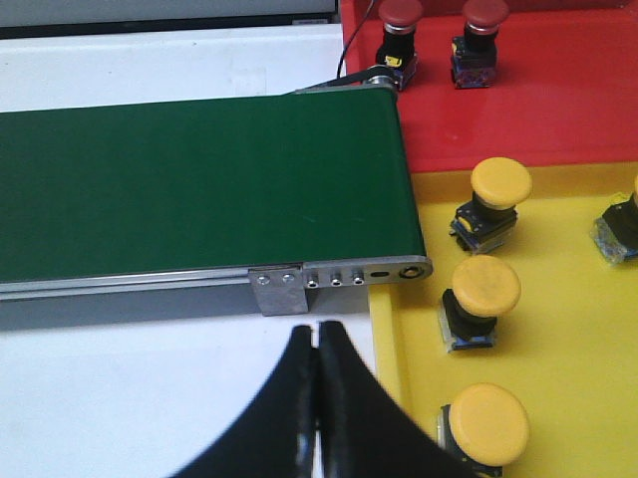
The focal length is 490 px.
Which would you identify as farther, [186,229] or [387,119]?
[387,119]

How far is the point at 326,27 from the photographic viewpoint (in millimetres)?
536

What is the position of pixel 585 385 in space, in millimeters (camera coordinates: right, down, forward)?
(174, 102, 320)

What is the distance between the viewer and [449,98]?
467mm

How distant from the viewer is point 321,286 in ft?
1.020

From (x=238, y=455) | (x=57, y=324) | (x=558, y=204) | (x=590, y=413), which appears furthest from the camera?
(x=558, y=204)

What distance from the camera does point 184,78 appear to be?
0.502 m

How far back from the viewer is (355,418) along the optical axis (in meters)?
0.075

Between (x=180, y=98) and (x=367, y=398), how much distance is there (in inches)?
18.01

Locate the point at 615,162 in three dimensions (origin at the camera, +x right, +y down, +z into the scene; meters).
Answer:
(0.229, -0.049, 0.378)

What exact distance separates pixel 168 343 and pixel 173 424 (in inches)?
2.21

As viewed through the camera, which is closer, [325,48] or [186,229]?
[186,229]

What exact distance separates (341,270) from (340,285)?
13 millimetres

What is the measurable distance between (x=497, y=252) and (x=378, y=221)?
4.66 inches

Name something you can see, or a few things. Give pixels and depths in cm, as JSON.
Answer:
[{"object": "yellow tray", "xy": [558, 248], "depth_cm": 37.5}, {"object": "red tray", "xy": [558, 90], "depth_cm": 46.5}]

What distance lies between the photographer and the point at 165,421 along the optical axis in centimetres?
32.1

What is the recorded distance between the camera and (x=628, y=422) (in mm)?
306

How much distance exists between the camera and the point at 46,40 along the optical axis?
0.544m
